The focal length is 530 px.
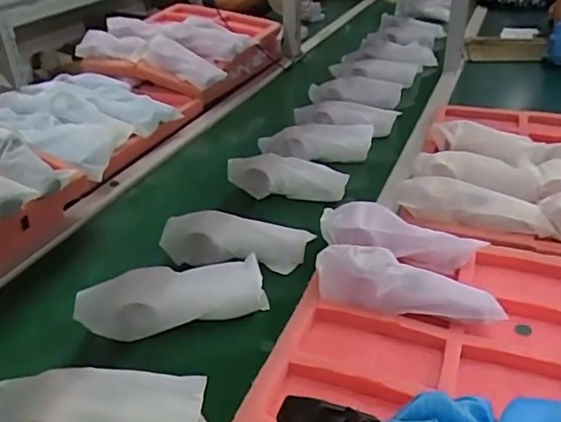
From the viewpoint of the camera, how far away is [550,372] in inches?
20.03

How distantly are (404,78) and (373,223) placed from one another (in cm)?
74.5

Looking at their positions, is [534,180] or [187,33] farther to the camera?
[187,33]

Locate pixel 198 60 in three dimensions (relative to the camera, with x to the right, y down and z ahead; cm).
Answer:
(-16.8, -30.8, 109.0)

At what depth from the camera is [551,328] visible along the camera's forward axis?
562 mm

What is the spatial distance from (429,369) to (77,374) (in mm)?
331

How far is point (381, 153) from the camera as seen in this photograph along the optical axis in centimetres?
102.9

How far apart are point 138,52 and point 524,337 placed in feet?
3.122

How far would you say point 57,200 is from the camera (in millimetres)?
812

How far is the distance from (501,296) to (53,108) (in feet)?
2.567

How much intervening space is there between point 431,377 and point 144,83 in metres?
0.910

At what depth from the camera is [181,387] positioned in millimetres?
462

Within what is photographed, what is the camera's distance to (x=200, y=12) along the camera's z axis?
1375 millimetres

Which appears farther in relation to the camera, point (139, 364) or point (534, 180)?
point (534, 180)

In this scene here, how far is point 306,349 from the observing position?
1.756 ft

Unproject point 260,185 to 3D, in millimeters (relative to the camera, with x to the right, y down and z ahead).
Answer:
(-31, -40, 841)

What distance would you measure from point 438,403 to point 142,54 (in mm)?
1017

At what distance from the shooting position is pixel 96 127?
0.919m

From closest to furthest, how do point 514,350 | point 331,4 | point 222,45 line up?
1. point 514,350
2. point 222,45
3. point 331,4

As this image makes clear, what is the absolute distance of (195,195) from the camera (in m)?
0.865

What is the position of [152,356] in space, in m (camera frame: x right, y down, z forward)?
(-0.145, 0.164, 0.601)

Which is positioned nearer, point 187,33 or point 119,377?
point 119,377

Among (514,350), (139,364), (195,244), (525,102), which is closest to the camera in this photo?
(514,350)
